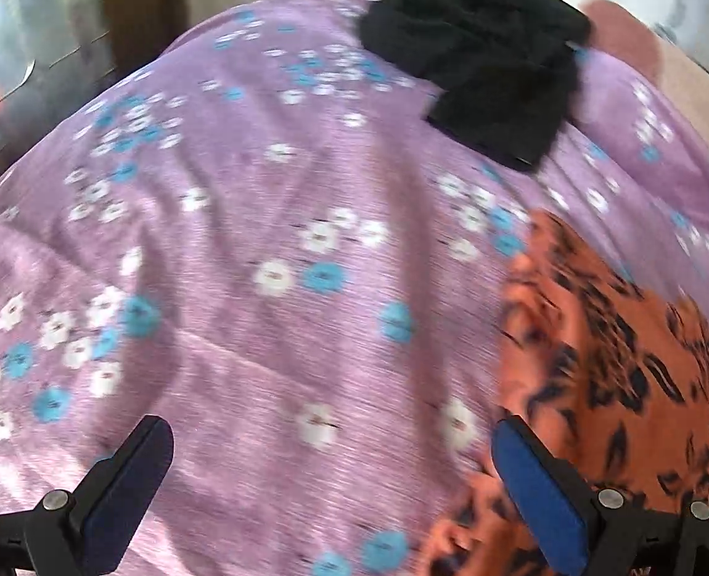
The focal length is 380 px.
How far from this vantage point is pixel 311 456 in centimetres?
15.9

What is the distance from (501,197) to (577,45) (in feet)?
1.045

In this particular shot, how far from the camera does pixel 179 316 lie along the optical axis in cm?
19.0

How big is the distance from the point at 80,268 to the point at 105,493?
19.1 cm

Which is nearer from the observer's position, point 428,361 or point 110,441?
point 110,441

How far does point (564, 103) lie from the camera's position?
0.352 metres

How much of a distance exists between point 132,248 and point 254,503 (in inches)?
6.71

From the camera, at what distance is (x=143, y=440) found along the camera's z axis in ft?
0.275

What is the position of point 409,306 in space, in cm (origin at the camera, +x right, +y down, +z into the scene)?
(3.0, 1.0, 20.5)

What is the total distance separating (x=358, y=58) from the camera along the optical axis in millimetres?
386

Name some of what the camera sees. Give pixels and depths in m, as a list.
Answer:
- black garment [484, 64]: 0.310 m
- purple flowered sheet [239, 232]: 0.231 m

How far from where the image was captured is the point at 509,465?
0.092 meters

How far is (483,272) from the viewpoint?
0.786ft

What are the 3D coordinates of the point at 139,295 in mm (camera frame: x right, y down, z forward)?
(-122, 3, 191)

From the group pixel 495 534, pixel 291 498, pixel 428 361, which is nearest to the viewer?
pixel 495 534

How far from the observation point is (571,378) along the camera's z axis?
14.5cm

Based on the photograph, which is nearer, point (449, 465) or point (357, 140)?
point (449, 465)

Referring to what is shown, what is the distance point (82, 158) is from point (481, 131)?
36.7 cm
